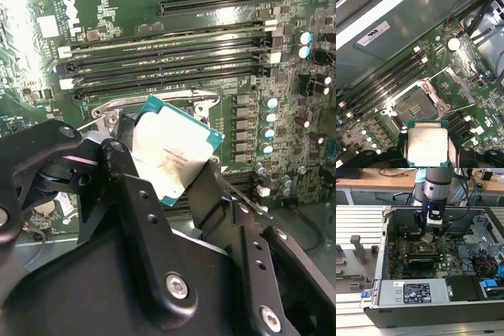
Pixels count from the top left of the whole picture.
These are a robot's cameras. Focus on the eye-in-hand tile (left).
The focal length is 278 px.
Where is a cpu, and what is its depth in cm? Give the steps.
Position in the image: (171, 156)
Endpoints: (133, 133), (198, 172)
Apparent span = √((198 − 133)² + (172 − 133)²) = 76 px
Real span ≈ 4.1 cm
Distance from the camera = focal length × real span ÷ apparent span = 278 × 4.1 ÷ 76 = 15.0 cm
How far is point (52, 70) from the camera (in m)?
0.209
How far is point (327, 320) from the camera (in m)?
0.083
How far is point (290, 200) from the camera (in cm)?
27.4
